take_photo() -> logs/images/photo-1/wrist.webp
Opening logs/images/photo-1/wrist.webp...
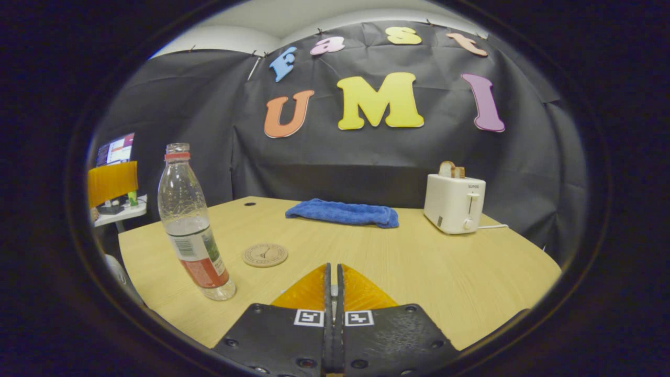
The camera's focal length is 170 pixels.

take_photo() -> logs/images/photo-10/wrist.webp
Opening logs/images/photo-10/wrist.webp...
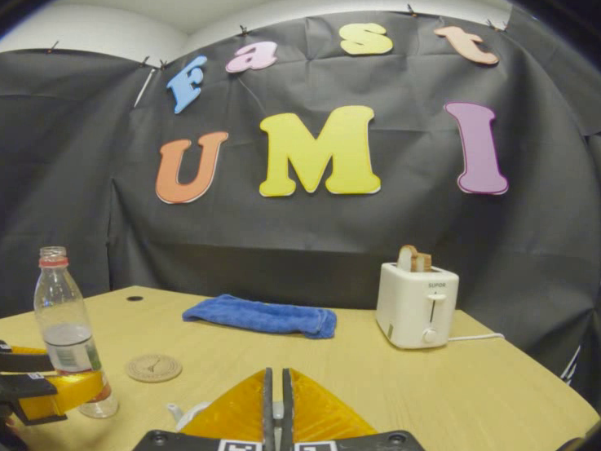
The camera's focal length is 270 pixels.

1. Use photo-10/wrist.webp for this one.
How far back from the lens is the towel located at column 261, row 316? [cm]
About 56.3 cm from the camera.
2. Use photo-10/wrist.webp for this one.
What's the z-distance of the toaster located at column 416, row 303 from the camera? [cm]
41.7 cm.
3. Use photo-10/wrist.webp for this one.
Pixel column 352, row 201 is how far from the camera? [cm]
I'd say 68.1 cm.
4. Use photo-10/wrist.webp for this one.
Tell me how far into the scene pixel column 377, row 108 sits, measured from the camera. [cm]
Maybe 67.3 cm.
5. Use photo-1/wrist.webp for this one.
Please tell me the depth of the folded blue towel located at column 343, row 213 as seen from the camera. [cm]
The depth is 52.5 cm.
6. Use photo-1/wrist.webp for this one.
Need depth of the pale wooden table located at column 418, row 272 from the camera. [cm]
About 23.1 cm.
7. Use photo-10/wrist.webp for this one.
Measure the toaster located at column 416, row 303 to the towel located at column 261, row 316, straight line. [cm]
Roughly 34.6 cm.
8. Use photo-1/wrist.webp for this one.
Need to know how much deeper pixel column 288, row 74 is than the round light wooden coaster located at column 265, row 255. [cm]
Around 45.3 cm deeper.
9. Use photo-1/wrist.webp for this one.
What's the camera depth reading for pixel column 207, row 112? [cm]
It's roughly 71.4 cm from the lens.
